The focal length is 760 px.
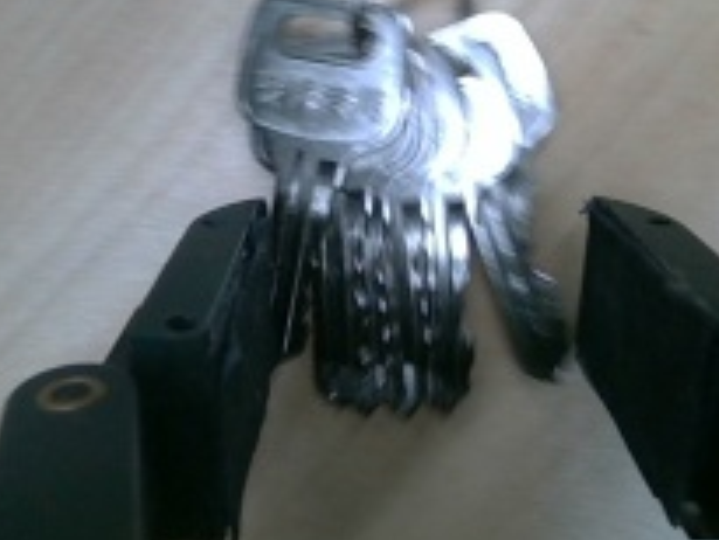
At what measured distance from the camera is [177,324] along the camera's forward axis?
73 mm

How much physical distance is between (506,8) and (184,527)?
0.268ft

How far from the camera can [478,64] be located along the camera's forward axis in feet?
0.357

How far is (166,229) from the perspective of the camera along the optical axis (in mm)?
113

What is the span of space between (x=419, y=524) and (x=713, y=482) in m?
0.050

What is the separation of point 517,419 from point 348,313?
0.032 m

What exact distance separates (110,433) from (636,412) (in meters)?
0.054

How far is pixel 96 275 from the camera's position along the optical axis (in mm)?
113

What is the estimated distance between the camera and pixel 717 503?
7.5 centimetres

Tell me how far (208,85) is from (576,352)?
0.219 feet

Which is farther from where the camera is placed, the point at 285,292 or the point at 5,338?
the point at 5,338

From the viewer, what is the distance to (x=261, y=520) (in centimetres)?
11.4

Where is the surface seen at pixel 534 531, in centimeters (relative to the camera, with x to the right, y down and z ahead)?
(2.5, 3.8, 11.3)

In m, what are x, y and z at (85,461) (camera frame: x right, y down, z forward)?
(-0.022, 0.015, 0.062)

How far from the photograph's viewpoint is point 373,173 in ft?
0.353

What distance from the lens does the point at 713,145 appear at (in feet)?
0.360

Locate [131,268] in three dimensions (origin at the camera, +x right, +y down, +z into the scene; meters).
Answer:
(-0.034, 0.000, 0.113)

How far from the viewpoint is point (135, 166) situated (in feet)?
0.368

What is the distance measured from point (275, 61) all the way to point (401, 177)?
0.025 meters
